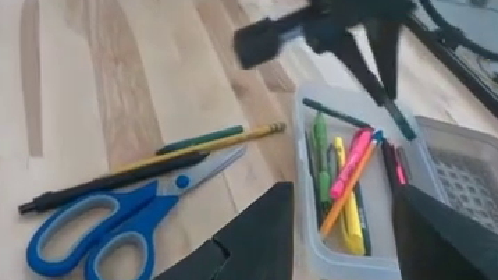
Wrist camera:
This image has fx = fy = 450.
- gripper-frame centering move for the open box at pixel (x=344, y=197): 25 mm right, then 138 mm down.
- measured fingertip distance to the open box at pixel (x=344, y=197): 279 mm.
